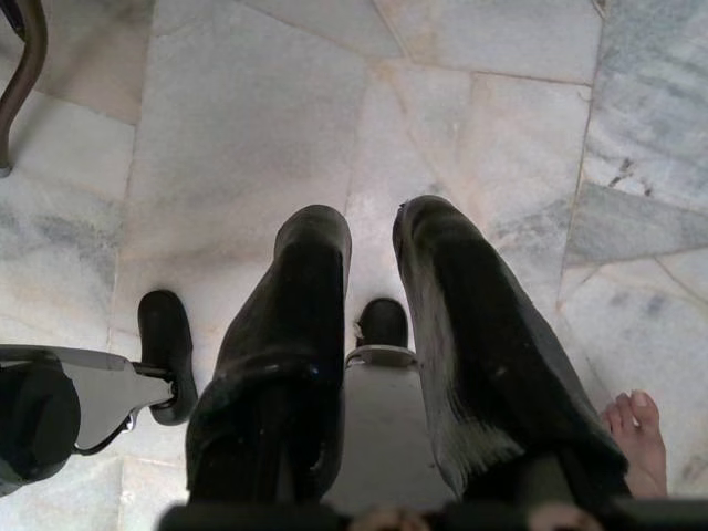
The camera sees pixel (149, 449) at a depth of 68 cm.
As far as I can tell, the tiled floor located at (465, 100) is 65 cm from the camera.
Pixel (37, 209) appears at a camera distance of 67 cm.
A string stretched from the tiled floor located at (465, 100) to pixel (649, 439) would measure 51 cm.
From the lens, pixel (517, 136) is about 65 cm away.
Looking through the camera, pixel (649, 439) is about 55 cm away.
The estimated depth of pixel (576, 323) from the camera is 65 cm.
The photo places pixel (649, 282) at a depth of 64 cm.
